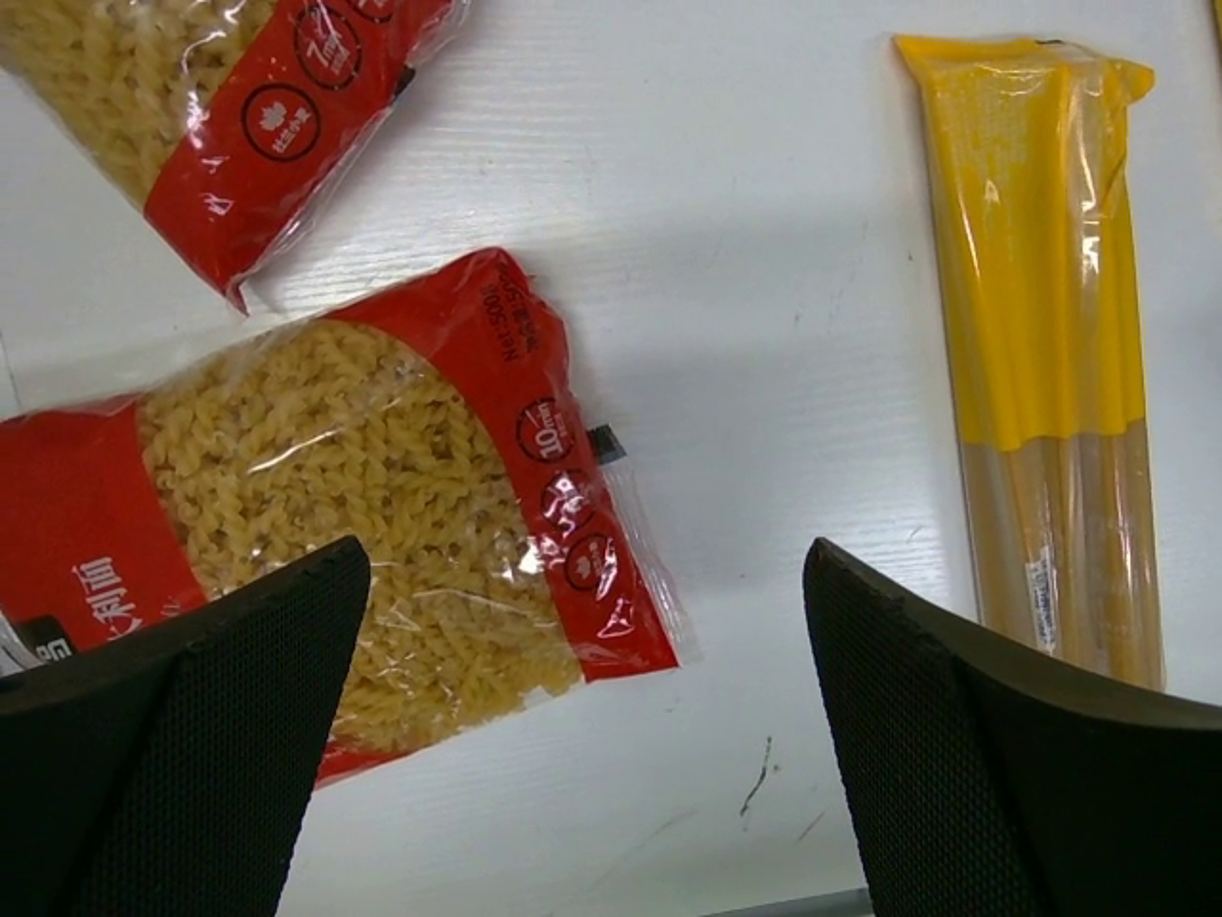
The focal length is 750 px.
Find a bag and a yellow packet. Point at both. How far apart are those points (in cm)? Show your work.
Bag: at (405, 421), depth ~ 24.4 cm
Yellow packet: at (1024, 113), depth ~ 25.8 cm
Gap across the image ~ 23.6 cm
Depth gap = 25.8 - 24.4 = 1.4 cm
Straight-line distance = sqrt(gap across the image**2 + depth gap**2) = sqrt(23.6**2 + 1.4**2) = 23.6 cm
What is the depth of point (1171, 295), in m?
0.309
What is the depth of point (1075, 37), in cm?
28.3
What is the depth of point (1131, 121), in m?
0.292
